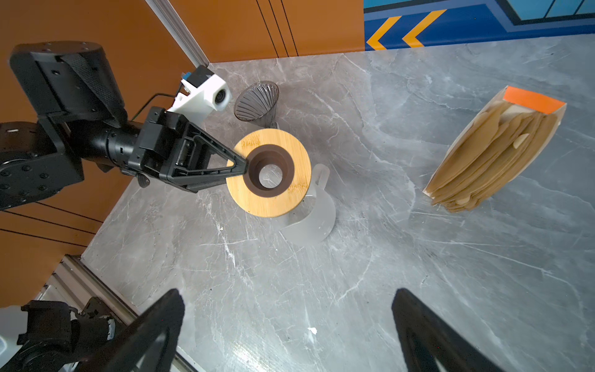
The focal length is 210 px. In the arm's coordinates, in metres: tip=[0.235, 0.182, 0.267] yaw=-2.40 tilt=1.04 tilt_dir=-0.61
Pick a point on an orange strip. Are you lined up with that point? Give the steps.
Orange strip: pixel (521, 97)
Where the gripper would land if it went straight down: (350, 306)
Gap right in the picture ~ 0.234 m
Gap up in the picture ~ 0.192 m
Picture right, in the arm's axes = (cos(yaw), sin(yaw)) = (cos(-2.40), sin(-2.40)) = (-0.737, -0.675)
Picture up, in the arm's axes = (-sin(yaw), cos(yaw)) = (0.675, -0.737)
Move = gap right * picture right + gap up * picture up = 0.234 * (-0.737, -0.675) + 0.192 * (0.675, -0.737) = (-0.043, -0.299) m
New position = tip + move = (0.235, 0.182) + (-0.043, -0.299) = (0.192, -0.117) m
Length of the move = sqrt((-0.043)**2 + (-0.299)**2) = 0.302 m
Lined up (within 0.02 m)? 0.302 >= 0.02, so no
